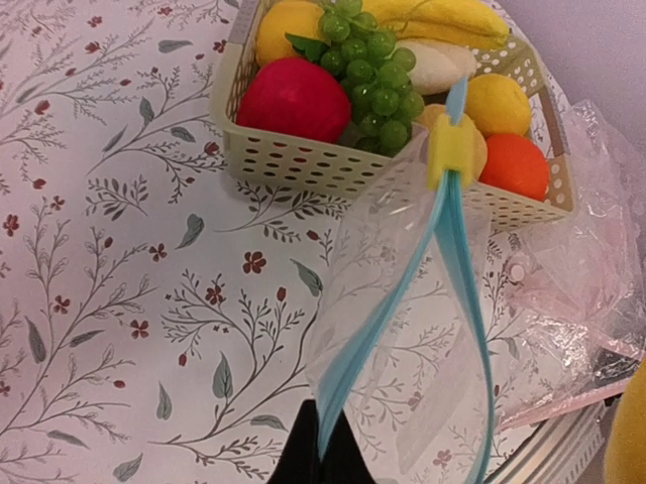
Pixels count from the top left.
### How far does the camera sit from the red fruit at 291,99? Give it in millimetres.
The camera is 192 millimetres from the red fruit at 291,99.

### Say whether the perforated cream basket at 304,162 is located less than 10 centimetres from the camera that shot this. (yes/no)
No

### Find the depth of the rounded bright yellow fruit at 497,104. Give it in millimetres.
Looks like 264 millimetres.

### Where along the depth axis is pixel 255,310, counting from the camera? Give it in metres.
About 0.231 metres from the camera.

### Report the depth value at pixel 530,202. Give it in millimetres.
Depth: 219 millimetres.

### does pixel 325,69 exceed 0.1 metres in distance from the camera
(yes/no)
Yes

